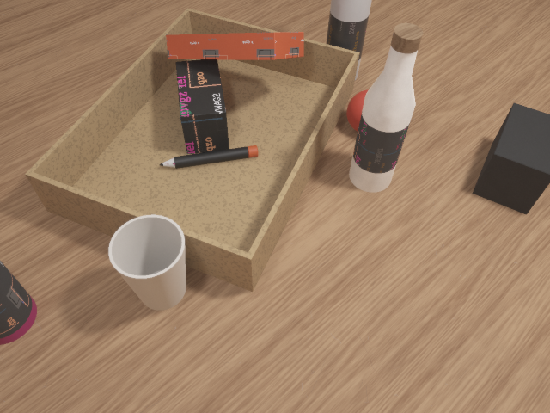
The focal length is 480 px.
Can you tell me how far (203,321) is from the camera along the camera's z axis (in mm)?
550

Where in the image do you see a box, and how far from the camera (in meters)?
[235, 46], 0.652 meters

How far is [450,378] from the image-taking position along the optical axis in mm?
515

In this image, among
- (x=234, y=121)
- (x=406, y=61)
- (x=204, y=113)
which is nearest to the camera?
(x=406, y=61)

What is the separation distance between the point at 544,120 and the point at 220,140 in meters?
0.442

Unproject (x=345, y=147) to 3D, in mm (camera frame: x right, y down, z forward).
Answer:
(105, -88, 719)

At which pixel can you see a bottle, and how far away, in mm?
(387,114), 557 mm

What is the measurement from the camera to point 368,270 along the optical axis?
593 mm

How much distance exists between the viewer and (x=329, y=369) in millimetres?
519

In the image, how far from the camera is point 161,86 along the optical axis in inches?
31.21

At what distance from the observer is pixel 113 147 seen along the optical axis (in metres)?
0.708

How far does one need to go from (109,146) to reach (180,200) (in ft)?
0.499

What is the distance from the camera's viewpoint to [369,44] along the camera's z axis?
87.8 centimetres

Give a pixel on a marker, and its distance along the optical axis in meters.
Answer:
(211, 157), 0.679 meters

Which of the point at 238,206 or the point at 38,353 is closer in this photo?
the point at 38,353

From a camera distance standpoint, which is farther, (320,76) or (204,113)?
(320,76)

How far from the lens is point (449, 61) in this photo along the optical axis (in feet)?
2.791

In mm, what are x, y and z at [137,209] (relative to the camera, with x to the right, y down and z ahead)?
(-184, 4, 640)

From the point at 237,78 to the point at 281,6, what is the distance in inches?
9.49

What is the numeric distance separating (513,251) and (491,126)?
0.764 ft
